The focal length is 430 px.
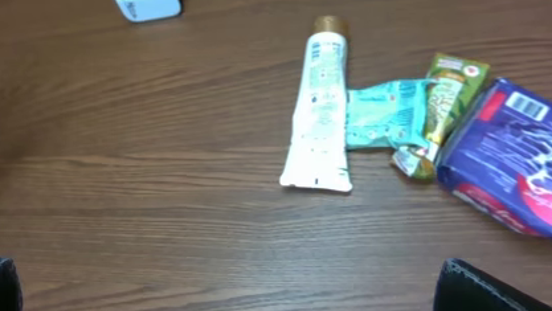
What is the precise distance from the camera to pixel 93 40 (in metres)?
0.624

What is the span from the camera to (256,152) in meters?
0.527

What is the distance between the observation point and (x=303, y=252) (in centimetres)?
48.1

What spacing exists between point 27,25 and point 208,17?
1.049ft

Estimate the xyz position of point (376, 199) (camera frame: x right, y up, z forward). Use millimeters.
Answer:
(108, -47, 489)

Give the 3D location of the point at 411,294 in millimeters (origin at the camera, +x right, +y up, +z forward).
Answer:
(132, -137, 454)

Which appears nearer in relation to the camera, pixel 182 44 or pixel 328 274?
pixel 328 274

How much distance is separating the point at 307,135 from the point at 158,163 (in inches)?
7.71

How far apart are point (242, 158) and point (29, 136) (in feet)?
1.052

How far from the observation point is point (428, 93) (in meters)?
0.464

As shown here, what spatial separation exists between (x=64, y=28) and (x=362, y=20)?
0.458 m

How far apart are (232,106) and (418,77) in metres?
0.229

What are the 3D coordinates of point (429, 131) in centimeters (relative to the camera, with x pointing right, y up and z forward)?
(15.3, 2.5, 45.2)

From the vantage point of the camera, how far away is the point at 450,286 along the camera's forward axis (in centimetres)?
9.6

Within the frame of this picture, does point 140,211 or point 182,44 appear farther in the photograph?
point 182,44

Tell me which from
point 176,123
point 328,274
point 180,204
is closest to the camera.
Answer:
point 328,274

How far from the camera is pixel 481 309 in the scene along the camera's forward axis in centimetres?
8.5

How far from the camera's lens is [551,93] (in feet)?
1.641

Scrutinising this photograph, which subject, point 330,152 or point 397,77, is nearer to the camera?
point 330,152

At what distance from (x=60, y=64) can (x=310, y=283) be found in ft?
1.577

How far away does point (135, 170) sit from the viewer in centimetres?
54.2

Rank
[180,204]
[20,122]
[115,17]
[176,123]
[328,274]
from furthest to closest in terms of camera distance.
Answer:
[115,17] → [20,122] → [176,123] → [180,204] → [328,274]

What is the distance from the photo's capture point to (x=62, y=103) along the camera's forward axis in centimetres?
59.3
